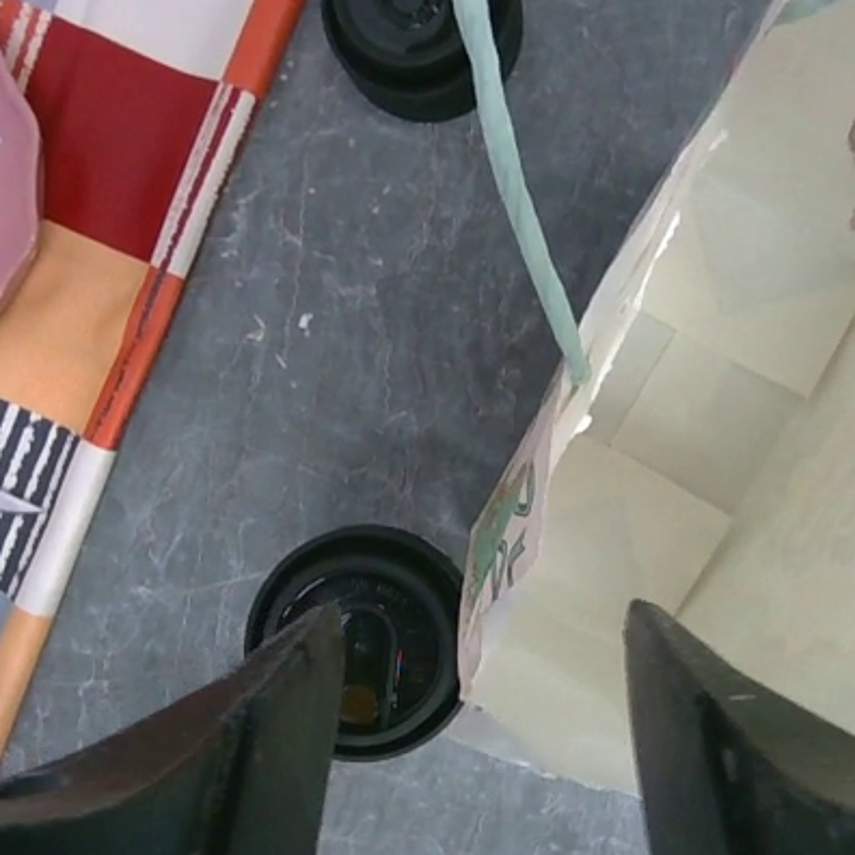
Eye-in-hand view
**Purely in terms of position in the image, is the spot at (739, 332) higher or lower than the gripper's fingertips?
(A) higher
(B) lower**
A

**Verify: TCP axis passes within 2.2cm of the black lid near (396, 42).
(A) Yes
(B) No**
B

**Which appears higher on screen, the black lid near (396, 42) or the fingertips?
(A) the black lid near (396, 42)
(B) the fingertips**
A

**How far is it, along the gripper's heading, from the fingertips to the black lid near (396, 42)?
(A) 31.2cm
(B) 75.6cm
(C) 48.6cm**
A

